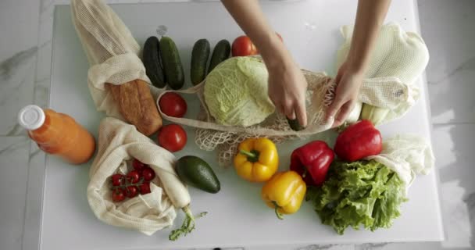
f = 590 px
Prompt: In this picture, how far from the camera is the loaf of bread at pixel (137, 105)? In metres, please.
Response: 1.277

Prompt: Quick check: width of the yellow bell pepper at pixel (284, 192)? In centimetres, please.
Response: 8.4

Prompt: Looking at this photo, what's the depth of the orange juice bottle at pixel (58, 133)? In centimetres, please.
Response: 115.0

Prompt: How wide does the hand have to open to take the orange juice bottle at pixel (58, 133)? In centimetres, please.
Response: 8.4

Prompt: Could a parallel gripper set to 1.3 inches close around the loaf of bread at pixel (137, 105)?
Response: no

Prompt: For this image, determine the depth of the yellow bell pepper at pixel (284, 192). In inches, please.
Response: 47.5

